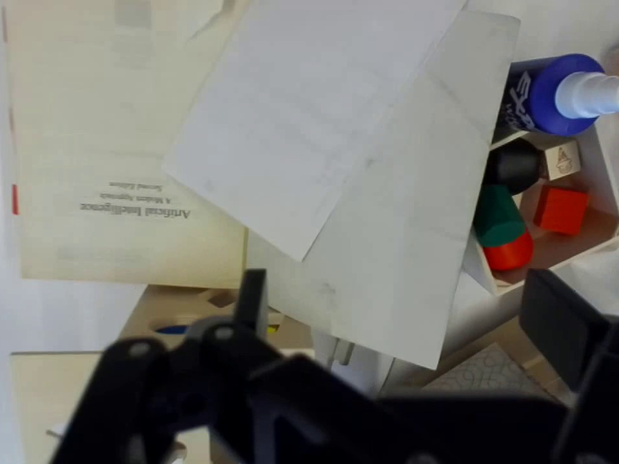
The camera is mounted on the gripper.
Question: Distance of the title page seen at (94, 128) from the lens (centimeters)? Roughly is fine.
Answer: 36

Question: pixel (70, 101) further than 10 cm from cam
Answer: Yep.

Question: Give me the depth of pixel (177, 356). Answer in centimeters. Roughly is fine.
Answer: 11

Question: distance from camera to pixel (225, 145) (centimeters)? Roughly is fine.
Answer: 35

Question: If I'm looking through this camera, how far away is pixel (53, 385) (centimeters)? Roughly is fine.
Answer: 30

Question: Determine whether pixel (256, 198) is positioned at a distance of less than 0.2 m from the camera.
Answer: Nope.

